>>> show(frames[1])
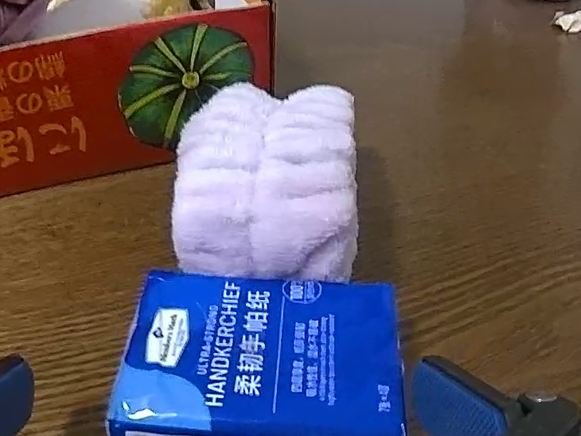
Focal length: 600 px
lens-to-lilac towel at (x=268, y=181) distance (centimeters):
17.4
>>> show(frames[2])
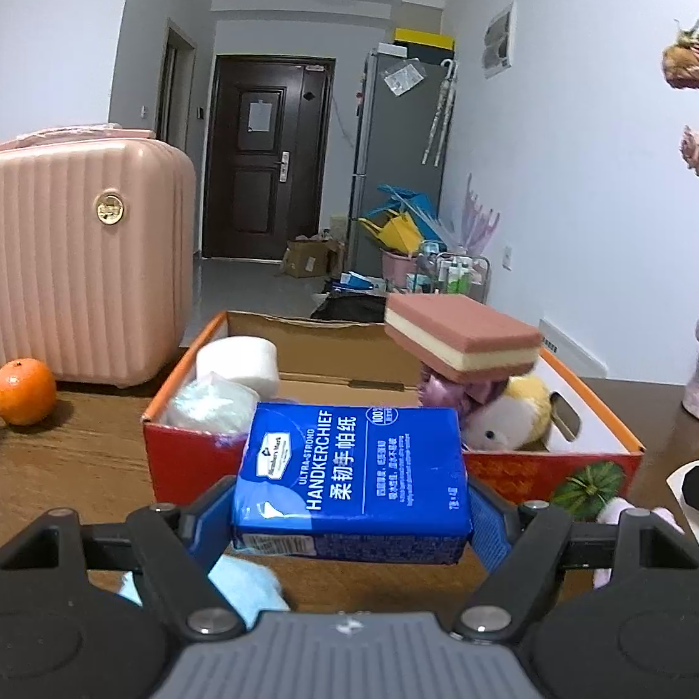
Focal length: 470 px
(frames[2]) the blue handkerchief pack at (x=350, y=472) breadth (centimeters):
7.0
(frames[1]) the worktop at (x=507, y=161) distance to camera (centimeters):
26.0
